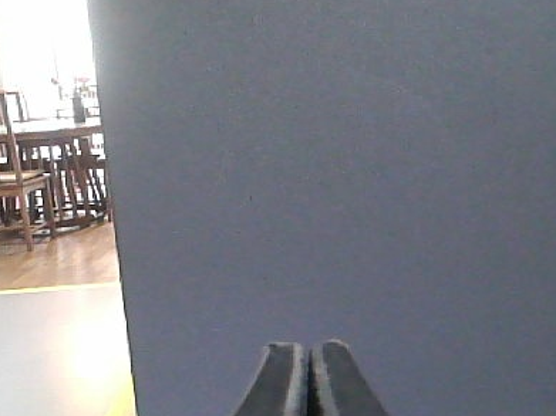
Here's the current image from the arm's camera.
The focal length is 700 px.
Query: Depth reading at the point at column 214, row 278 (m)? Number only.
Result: 0.519
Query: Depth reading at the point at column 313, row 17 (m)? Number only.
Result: 0.482
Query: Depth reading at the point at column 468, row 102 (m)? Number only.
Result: 0.491
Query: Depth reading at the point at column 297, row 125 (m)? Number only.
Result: 0.498
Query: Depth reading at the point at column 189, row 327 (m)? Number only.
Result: 0.525
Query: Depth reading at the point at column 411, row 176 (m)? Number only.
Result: 0.505
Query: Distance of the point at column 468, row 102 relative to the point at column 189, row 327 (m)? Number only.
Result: 0.262
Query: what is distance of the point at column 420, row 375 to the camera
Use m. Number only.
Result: 0.538
